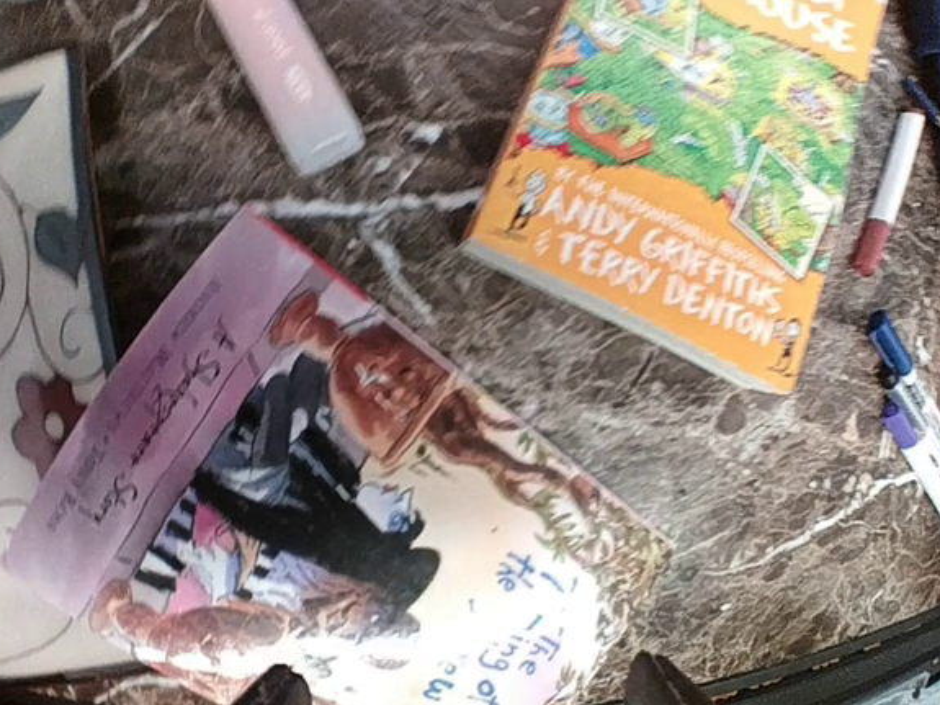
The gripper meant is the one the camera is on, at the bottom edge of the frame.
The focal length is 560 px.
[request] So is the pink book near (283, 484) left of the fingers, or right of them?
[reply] left
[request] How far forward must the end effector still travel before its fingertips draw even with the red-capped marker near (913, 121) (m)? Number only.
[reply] 0.195
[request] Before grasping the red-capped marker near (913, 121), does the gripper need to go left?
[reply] Nope.
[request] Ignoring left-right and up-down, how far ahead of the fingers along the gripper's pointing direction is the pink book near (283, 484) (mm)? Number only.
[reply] 68
